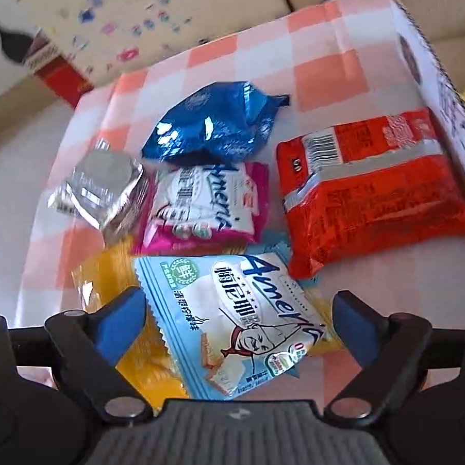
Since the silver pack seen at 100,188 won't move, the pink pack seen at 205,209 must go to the left in the image to meet it.
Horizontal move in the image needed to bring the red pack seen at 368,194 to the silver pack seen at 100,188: left.
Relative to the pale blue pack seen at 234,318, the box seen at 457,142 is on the right in the image.
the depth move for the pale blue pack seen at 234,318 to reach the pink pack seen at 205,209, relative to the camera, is farther
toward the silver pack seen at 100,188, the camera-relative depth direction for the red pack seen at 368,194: farther
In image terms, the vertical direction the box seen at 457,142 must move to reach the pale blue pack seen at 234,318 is down.
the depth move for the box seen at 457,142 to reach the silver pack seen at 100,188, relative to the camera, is farther
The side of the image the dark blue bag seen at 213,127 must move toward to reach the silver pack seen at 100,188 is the left.
